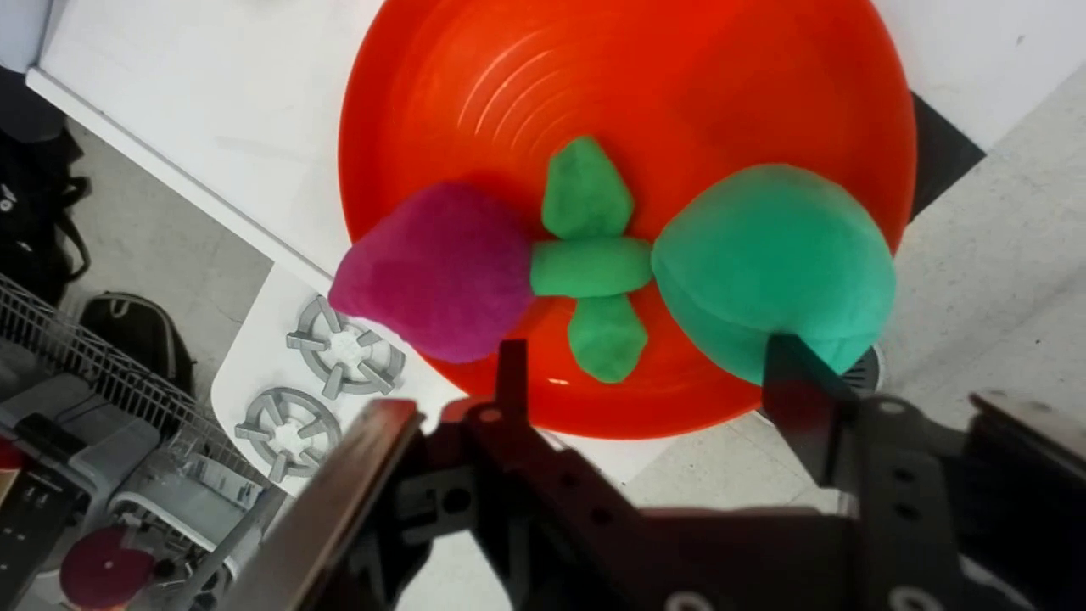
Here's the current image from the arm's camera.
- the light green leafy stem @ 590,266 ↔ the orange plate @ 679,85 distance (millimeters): 64
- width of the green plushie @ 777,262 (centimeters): 5.7
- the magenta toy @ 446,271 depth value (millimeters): 196
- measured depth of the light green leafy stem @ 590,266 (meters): 0.208
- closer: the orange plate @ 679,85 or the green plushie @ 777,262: green plushie
